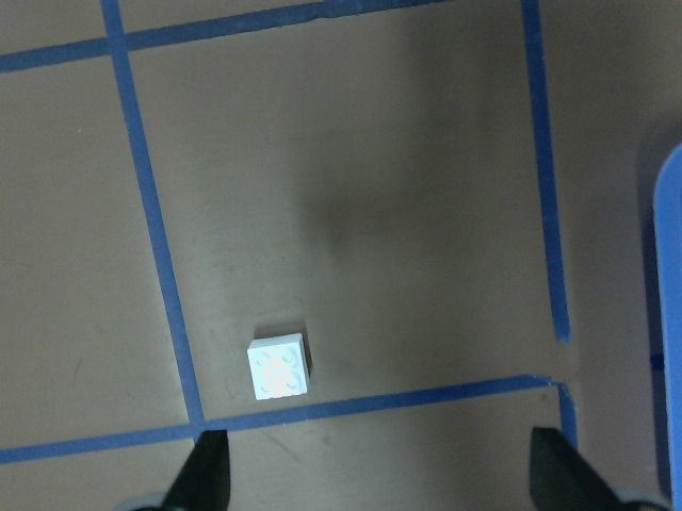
**Ranking the point at (54, 120) and the point at (569, 454) by distance from the camera, which comes out farther?
Options: the point at (569, 454) | the point at (54, 120)**
the point at (54, 120)

**Compute the depth of the point at (238, 124) in camera coordinates.
Options: 296 mm | 160 mm**
296 mm

**Would the point at (461, 479) be more than 600 mm from the camera in this shot?
Options: Yes | No**
No

